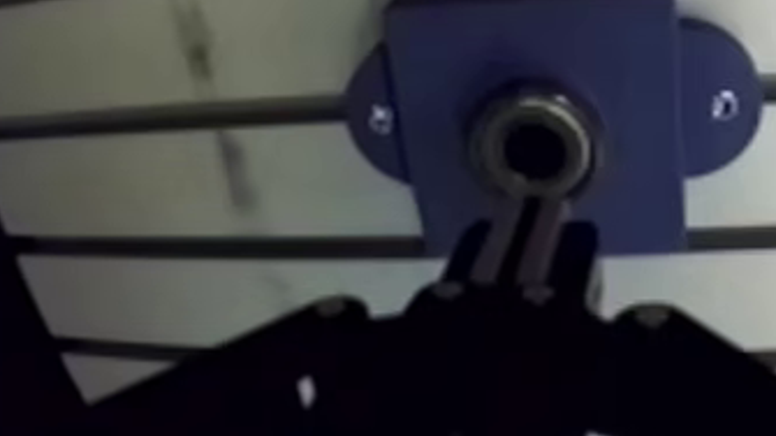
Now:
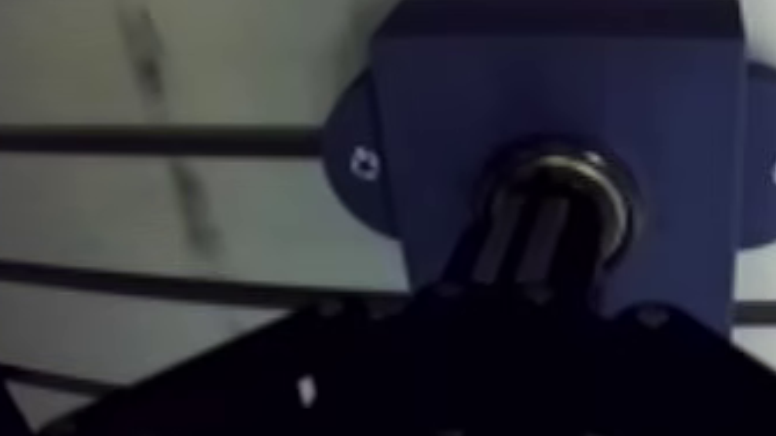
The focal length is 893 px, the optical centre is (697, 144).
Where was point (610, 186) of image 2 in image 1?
[574, 122]
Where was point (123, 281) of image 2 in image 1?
[173, 247]
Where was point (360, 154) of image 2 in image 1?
[376, 112]
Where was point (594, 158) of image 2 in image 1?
[561, 99]
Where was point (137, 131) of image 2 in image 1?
[187, 110]
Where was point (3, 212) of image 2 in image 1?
[66, 191]
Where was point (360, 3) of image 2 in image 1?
out of view
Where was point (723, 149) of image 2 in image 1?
[664, 84]
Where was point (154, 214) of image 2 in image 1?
[201, 181]
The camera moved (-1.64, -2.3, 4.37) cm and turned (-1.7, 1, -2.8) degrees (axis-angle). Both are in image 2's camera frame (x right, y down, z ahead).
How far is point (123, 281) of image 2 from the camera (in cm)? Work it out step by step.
Match in image 1: (173, 247)
Lens distortion: too large to triangulate
Depth by eye ≈ 23.2 cm
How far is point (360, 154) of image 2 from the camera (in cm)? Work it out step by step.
Match in image 1: (376, 112)
Lens distortion: too large to triangulate
Depth by eye ≈ 19.6 cm
